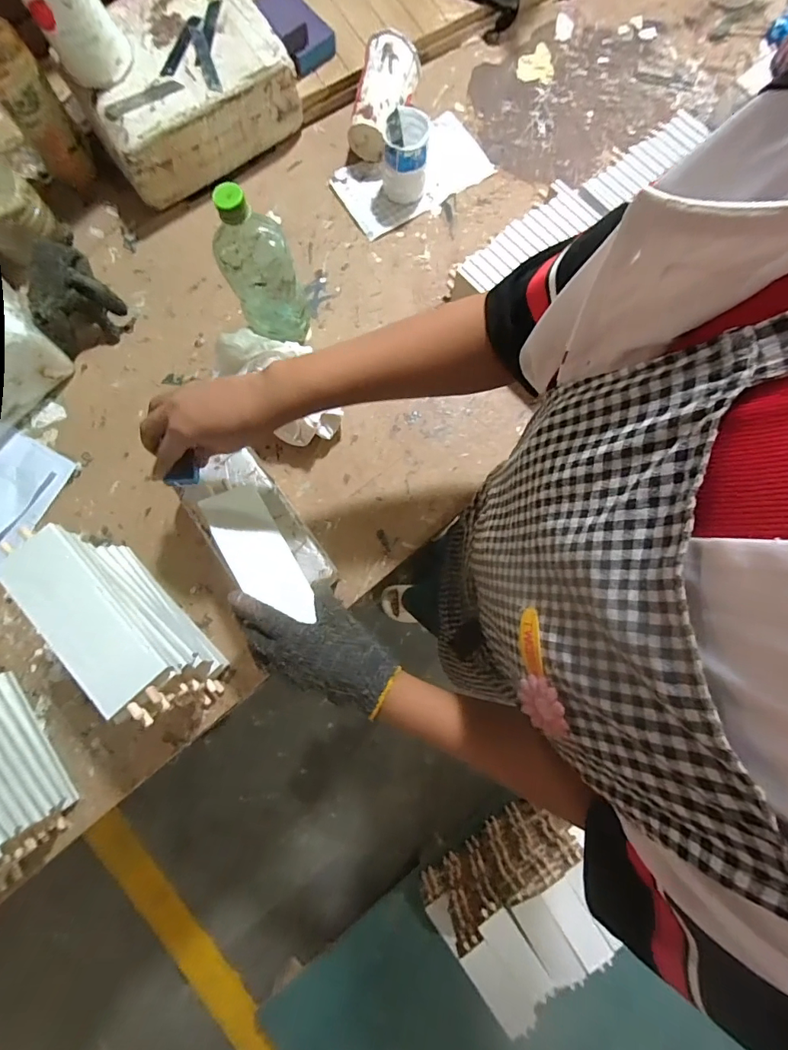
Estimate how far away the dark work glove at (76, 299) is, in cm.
57.8
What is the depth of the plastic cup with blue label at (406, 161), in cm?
62.6
